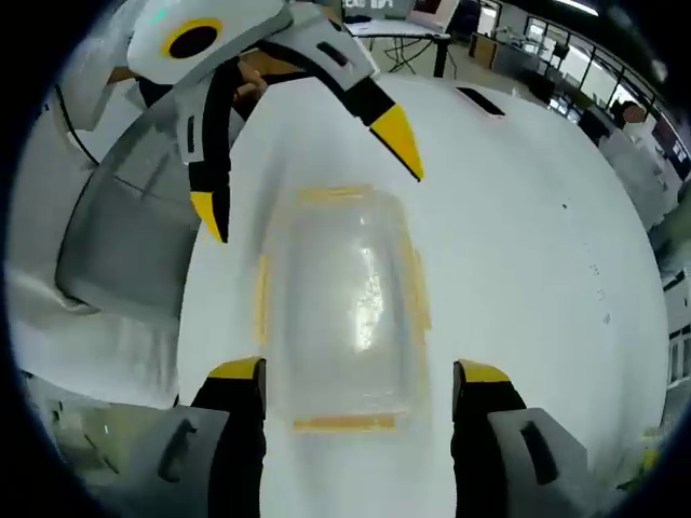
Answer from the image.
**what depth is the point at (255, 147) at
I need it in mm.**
330 mm or so.

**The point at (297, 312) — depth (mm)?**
That's 213 mm.

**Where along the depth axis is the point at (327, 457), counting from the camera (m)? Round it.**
About 0.15 m from the camera.

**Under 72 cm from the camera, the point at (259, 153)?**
yes

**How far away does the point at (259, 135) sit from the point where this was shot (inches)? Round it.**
Looks like 14 in.

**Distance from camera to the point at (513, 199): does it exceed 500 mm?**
no

